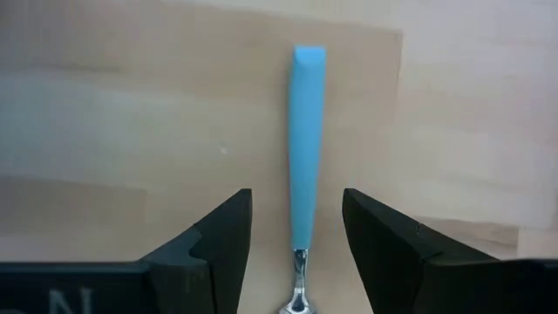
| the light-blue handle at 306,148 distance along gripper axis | 22 mm. |
